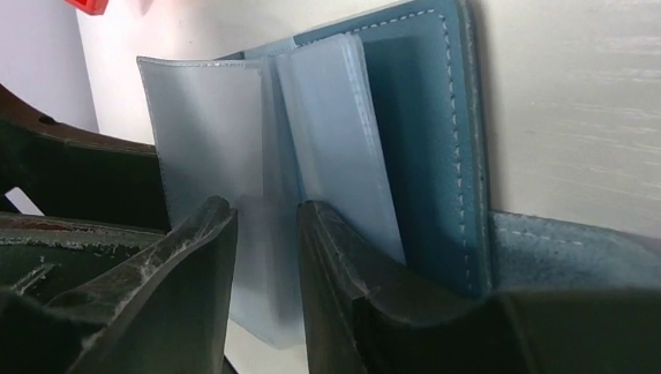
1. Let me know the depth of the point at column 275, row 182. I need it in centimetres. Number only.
14.5
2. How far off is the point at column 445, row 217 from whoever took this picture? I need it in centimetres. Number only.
10.4
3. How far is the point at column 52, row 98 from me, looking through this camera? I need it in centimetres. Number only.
63.5
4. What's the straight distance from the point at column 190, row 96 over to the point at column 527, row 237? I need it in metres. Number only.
0.101
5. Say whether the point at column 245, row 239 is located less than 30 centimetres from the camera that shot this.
yes
